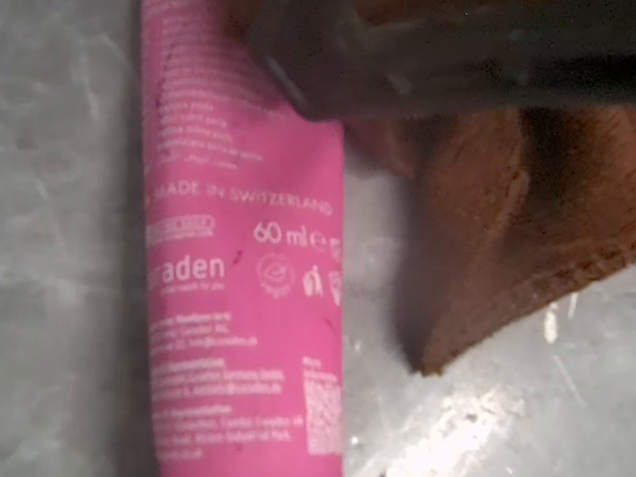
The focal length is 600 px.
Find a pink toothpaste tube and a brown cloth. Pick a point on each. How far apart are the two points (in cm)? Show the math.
Pink toothpaste tube: pixel (246, 170), depth ≈ 9.2 cm
Brown cloth: pixel (549, 196), depth ≈ 11.4 cm
Offset in the image plane ≈ 5.7 cm
Depth offset = 11.4 - 9.2 = 2.2 cm
Straight-line distance = √(offset in the image plane² + depth offset²) = √(5.7² + 2.2²) = 6.1 cm
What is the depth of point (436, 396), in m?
0.118
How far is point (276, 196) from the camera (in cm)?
9.2
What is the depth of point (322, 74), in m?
0.085
